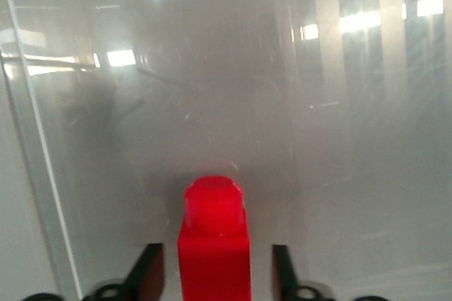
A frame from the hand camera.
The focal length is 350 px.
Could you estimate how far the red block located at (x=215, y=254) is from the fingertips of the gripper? 2.1 cm
